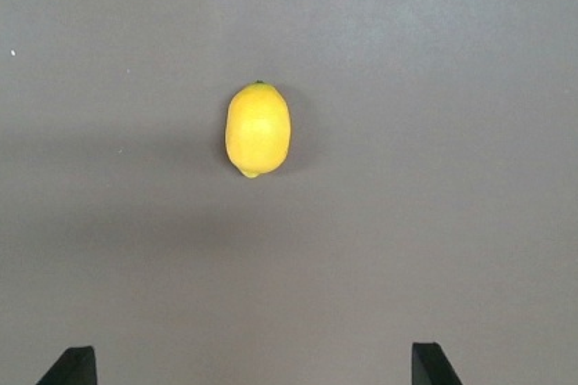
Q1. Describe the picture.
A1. A yellow lemon lies on a plain grey surface, with two black gripper fingertips visible at the bottom edge.

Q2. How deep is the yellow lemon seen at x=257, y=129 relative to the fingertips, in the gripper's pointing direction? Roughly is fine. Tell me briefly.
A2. The yellow lemon seen at x=257, y=129 is 33 centimetres ahead.

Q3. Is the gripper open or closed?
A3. Open

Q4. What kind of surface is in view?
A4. A plain grey surface

